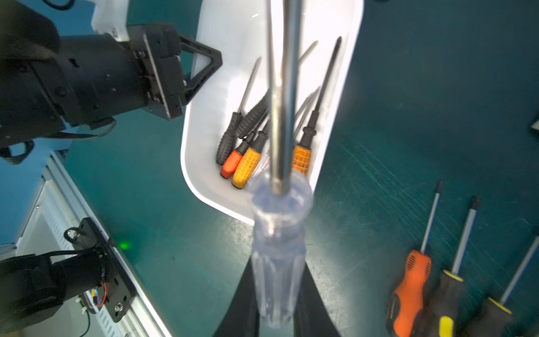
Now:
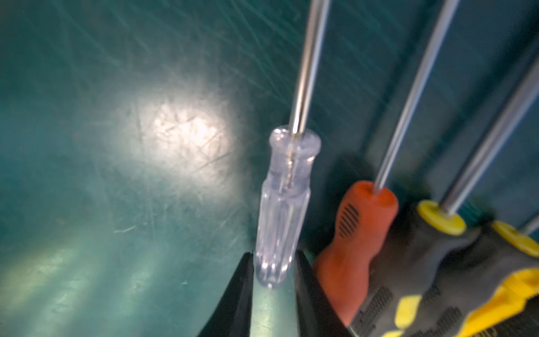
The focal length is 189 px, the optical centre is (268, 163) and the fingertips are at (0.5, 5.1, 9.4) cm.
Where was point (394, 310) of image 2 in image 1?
[437, 325]
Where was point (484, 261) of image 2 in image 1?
[486, 314]
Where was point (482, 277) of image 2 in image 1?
[487, 323]
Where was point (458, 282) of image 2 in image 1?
[477, 327]
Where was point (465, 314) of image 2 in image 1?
out of view
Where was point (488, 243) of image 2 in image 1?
[487, 306]
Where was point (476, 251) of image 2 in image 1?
[483, 309]
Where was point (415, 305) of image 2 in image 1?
[450, 327]
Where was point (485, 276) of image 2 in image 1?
[488, 322]
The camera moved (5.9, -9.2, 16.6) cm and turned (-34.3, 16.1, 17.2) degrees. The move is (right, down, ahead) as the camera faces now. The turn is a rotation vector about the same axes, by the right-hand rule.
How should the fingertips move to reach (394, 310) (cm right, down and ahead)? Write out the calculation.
In image 1: (437, 325)
Lens distortion: small
Corrected for the turn = (437, 325) rotated by (34.3, -16.1, -17.2) degrees = (352, 143)
Shift in y = 143 - 310 = -167 px
Pixels from centre = 143 - 163 = -20 px
Depth = (focal length × move down - pixels from centre × move ahead) / shift = (189 × (-9.2) - (-20) × 16.6) / (-167) = (-1738.8 - (-332)) / (-167) = -1406.8 / (-167) = 8.4 cm
Right of the camera ≈ 5.6 cm
Down from the camera ≈ 6.1 cm
From the fingertips = (right, down, depth) - fingertips = (5.6, 6.1, 8.4) - (0.5, 5.1, 9.4) = (5.1, 1.0, -1.0) cm
Is that point where the fingertips would close? no
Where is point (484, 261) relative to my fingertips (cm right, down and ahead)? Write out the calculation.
In image 1: (486, 314)
Lens distortion: small, but non-square pixels can throw off triangulation
Depth ≈ 7.6 cm
Right of the camera ≈ 8.8 cm
Down from the camera ≈ 3.7 cm
From the fingertips = (right, down, depth) - fingertips = (8.8, 3.7, 7.6) - (0.5, 5.1, 9.4) = (8.3, -1.4, -1.8) cm
Is that point where the fingertips would close? no
